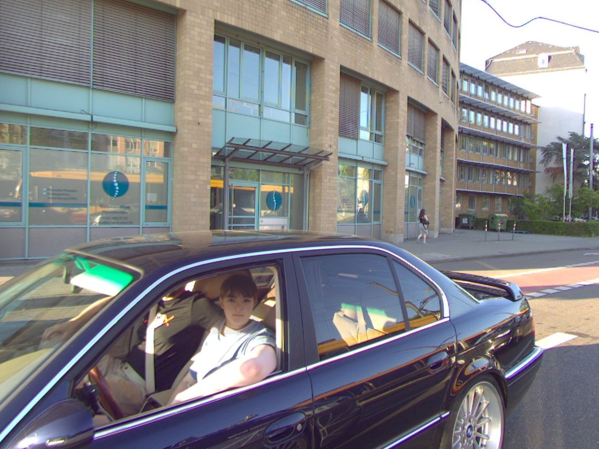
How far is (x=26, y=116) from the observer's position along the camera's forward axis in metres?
11.2

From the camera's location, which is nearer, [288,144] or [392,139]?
[288,144]

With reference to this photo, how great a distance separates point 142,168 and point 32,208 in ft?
9.48

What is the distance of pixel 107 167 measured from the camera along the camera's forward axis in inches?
487

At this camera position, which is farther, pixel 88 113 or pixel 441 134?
pixel 441 134

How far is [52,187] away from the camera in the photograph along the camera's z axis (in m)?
11.6

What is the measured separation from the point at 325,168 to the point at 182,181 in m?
5.69

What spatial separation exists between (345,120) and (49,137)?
34.8 feet

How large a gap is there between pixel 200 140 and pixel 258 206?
3274mm

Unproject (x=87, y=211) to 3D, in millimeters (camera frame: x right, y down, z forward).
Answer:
(-5611, -342, 12080)

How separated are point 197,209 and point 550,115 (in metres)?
61.1

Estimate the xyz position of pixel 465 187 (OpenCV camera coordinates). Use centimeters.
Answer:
(1681, -362, 4539)

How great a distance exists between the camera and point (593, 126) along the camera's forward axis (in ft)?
160

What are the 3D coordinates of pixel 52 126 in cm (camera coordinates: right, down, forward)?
(-625, -240, 1155)

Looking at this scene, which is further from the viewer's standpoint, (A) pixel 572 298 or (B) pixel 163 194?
(B) pixel 163 194

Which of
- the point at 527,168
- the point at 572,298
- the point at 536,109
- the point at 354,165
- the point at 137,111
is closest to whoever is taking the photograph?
the point at 572,298

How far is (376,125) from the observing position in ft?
66.7

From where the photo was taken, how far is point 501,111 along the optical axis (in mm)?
52321

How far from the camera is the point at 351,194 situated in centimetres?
1902

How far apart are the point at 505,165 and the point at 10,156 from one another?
52.9 meters

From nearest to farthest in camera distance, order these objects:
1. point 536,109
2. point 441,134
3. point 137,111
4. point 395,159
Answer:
point 137,111
point 395,159
point 441,134
point 536,109

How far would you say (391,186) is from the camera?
2081 centimetres

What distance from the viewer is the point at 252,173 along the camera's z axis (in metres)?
15.8
